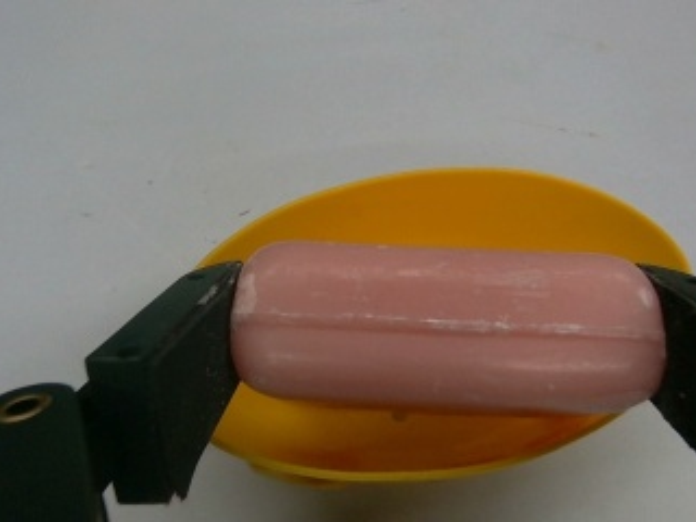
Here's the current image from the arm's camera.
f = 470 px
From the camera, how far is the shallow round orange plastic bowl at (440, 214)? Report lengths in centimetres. The depth is 13.4 centimetres.
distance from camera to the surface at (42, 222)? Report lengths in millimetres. The depth is 192 millimetres.
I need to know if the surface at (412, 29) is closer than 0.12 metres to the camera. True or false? false
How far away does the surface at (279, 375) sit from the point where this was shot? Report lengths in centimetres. Looks like 7.8 centimetres.
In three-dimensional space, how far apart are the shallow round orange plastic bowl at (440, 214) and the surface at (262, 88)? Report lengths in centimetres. My estimate is 13.5 centimetres.
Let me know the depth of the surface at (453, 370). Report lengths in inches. Its depth is about 2.9 inches.
